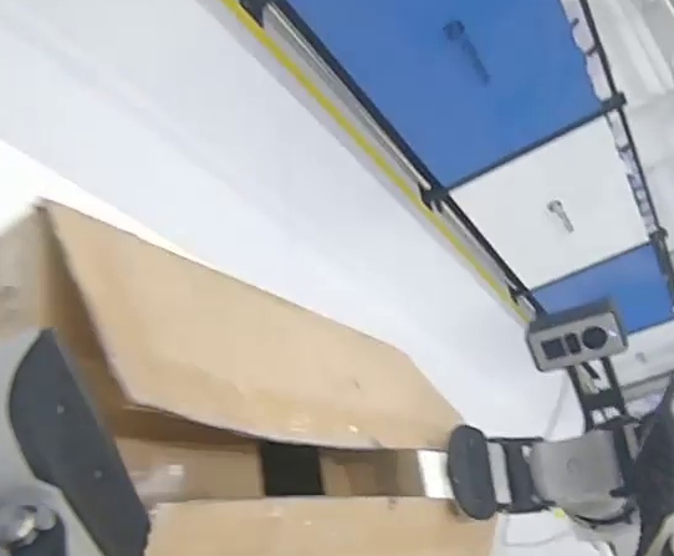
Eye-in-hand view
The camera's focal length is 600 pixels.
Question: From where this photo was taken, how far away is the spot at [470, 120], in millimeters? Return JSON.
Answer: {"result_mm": 3178}

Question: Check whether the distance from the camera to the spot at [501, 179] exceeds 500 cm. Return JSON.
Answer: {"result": false}

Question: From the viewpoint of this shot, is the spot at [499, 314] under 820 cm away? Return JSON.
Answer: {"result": true}

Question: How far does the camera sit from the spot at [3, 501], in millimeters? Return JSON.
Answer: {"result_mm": 82}

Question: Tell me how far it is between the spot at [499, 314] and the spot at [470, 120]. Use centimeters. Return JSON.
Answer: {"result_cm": 157.8}

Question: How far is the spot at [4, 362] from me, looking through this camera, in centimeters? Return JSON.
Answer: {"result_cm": 9.7}

